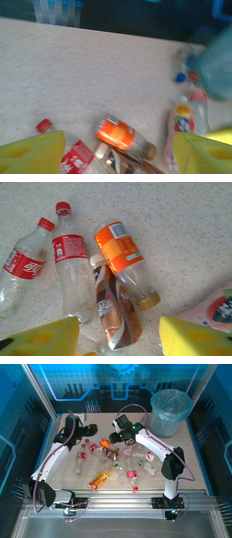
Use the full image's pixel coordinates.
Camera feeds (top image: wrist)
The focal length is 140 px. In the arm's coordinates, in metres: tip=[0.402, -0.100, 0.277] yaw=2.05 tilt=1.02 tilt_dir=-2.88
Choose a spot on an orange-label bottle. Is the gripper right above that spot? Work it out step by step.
Orange-label bottle: at (116, 132)
Going straight down, the gripper lands at: (82, 156)
Offset right in the image ≈ 0.066 m
Offset up in the image ≈ 0.049 m
Image right, in the arm's axes = (cos(yaw), sin(yaw)) = (cos(2.05), sin(2.05)) = (-0.461, 0.887)
Image up, in the arm's axes = (-sin(yaw), cos(yaw)) = (-0.887, -0.461)
Move = offset right · image right + offset up · image up = 0.066 · (-0.461, 0.887) + 0.049 · (-0.887, -0.461) = (-0.074, 0.036) m
New position = tip + move = (0.402, -0.100) + (-0.074, 0.036) = (0.328, -0.064) m
Distance to move = √((-0.074)² + 0.036²) = 0.082 m
Lined up (within 0.02 m)? 0.082 ≥ 0.02, so no
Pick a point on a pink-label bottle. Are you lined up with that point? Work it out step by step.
Pink-label bottle: at (181, 127)
Going straight down, the gripper lands at: (82, 156)
Offset right in the image ≈ 0.244 m
Offset up in the image ≈ 0.075 m
Image right, in the arm's axes = (cos(yaw), sin(yaw)) = (cos(2.05), sin(2.05)) = (-0.461, 0.887)
Image up, in the arm's axes = (-sin(yaw), cos(yaw)) = (-0.887, -0.461)
Move = offset right · image right + offset up · image up = 0.244 · (-0.461, 0.887) + 0.075 · (-0.887, -0.461) = (-0.179, 0.182) m
New position = tip + move = (0.402, -0.100) + (-0.179, 0.182) = (0.223, 0.082) m
Distance to move = √((-0.179)² + 0.182²) = 0.255 m
Lined up (within 0.02 m)? 0.255 ≥ 0.02, so no
